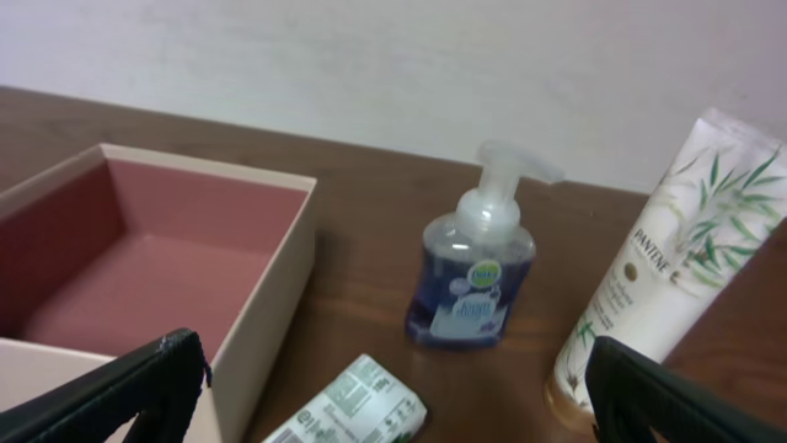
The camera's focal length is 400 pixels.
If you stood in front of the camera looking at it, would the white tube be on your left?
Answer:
yes
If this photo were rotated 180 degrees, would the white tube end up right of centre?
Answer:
no
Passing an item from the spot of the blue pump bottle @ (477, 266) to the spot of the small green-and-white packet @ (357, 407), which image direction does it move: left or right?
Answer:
left
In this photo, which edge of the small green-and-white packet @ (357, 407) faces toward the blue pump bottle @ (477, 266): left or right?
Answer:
right
